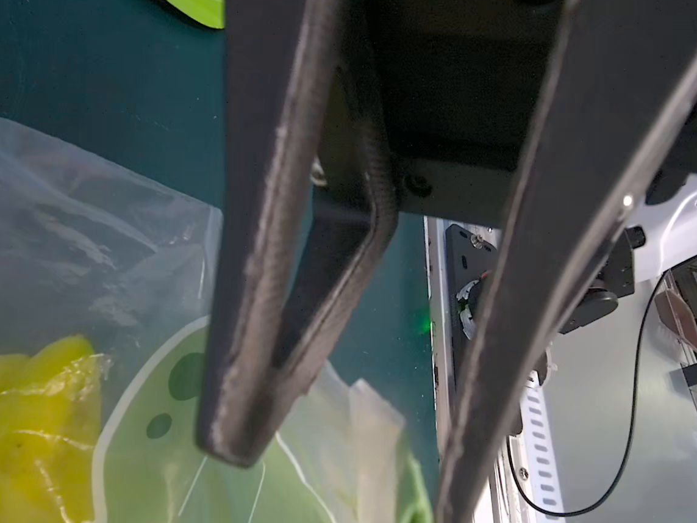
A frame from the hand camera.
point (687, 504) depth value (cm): 41.9
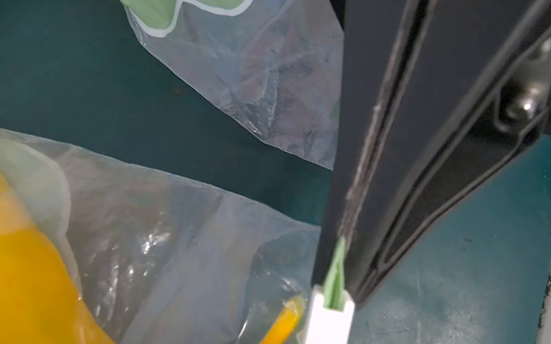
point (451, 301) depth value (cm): 17.9
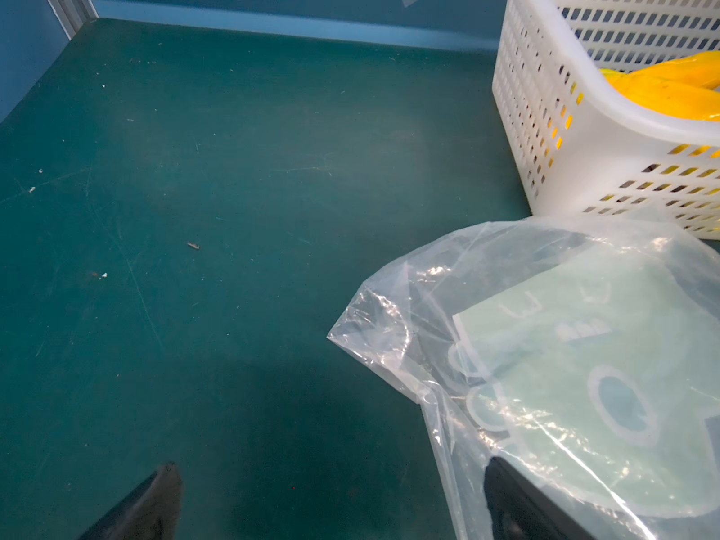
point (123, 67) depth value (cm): 29.6
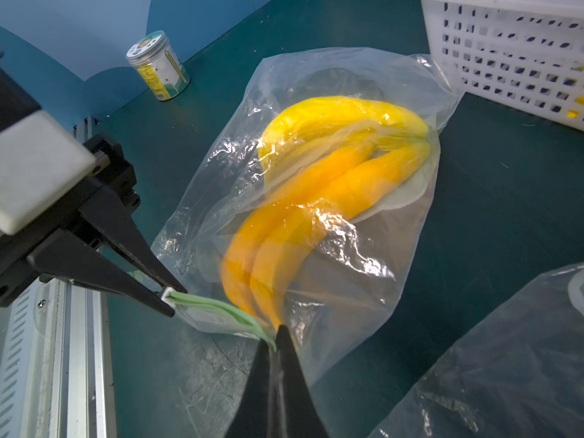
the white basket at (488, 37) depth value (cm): 21.1
